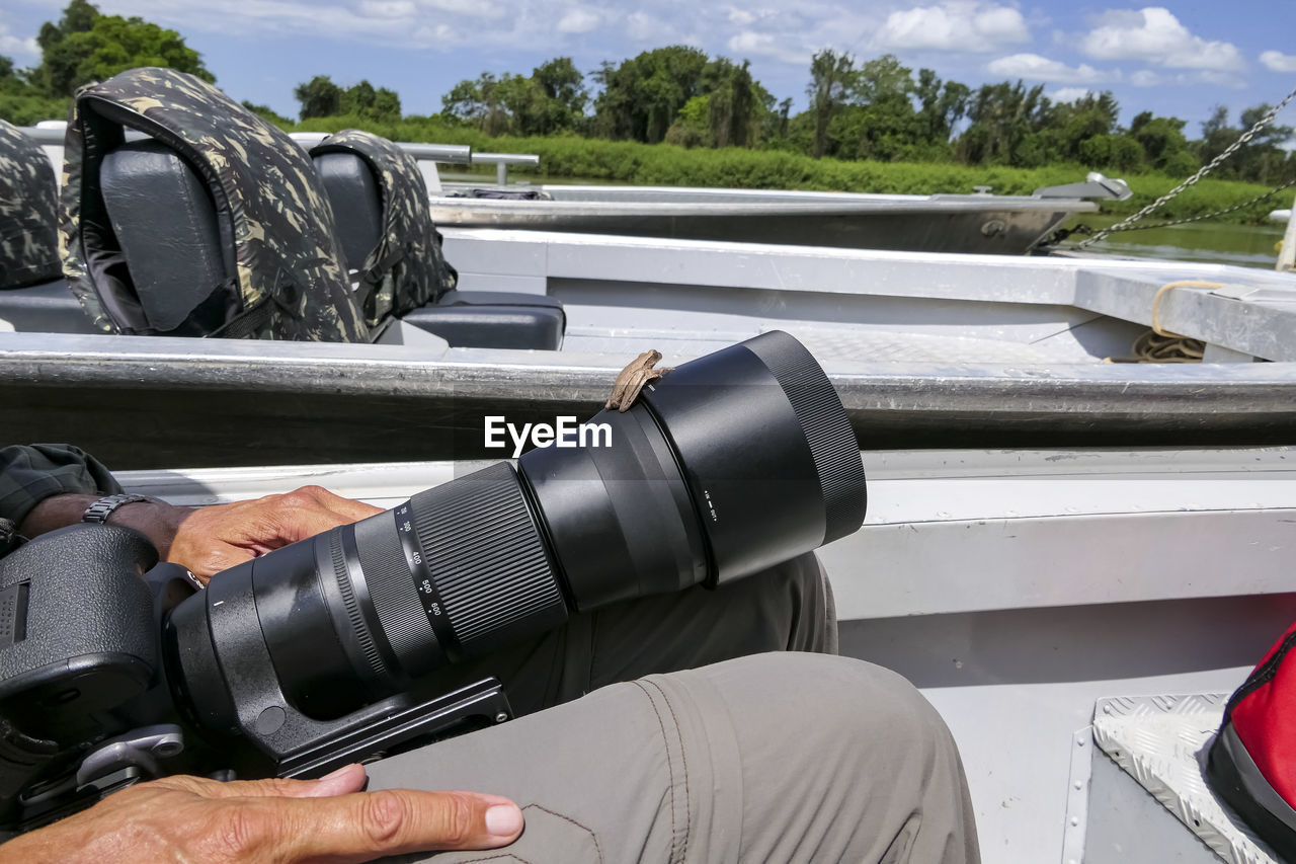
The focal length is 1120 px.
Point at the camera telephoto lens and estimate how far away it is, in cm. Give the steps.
Pixel: (541, 539)
Opposite edges: (172, 679), (846, 419)
Apparent span = sqrt((846 - 172)**2 + (679 - 419)**2) = 722 px
Real span ~ 34.0 cm
Distance = focal length * real span / apparent span = 1120 * 34.0 / 722 = 52.7 cm
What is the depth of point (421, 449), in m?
0.75
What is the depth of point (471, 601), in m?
0.52
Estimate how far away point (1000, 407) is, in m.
0.72
